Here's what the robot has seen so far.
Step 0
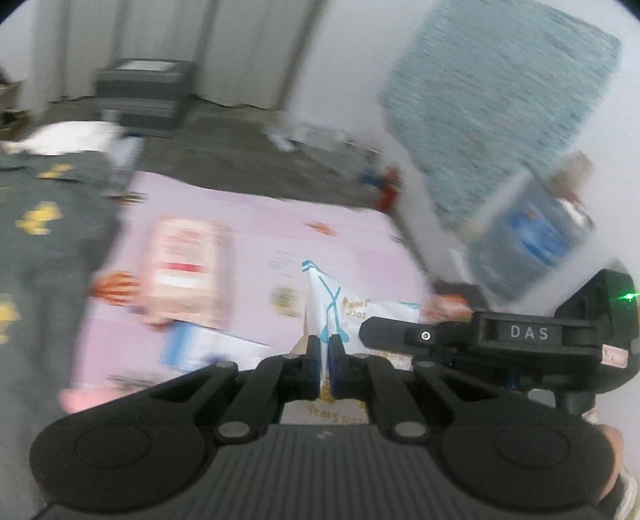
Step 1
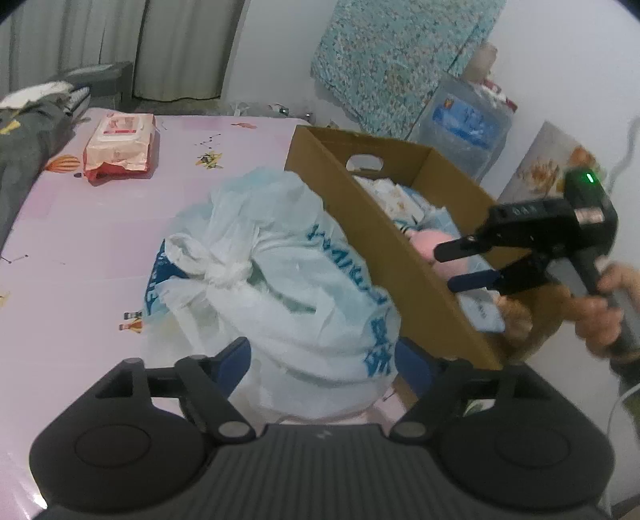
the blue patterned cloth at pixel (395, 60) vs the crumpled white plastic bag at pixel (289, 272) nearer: The crumpled white plastic bag.
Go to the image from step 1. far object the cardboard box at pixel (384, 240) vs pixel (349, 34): Pixel (349, 34).
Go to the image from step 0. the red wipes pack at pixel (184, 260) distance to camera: 386 millimetres.
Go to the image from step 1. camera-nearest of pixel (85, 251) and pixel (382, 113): Pixel (85, 251).
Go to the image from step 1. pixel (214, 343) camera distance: 189 millimetres.
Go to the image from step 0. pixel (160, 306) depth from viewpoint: 342 millimetres.
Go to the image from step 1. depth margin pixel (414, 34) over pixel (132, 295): 754 millimetres.
